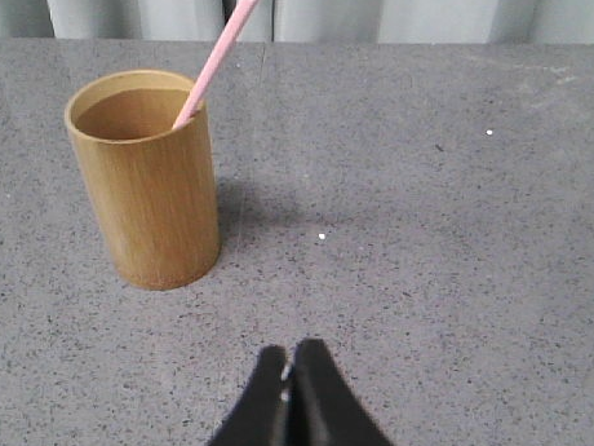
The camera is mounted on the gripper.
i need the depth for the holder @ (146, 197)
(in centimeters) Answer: 38.1
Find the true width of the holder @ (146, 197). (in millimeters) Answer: 77
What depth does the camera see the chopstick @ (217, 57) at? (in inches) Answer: 13.1
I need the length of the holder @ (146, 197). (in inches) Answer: 5.7
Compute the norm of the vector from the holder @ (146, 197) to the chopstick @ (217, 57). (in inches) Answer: 3.9
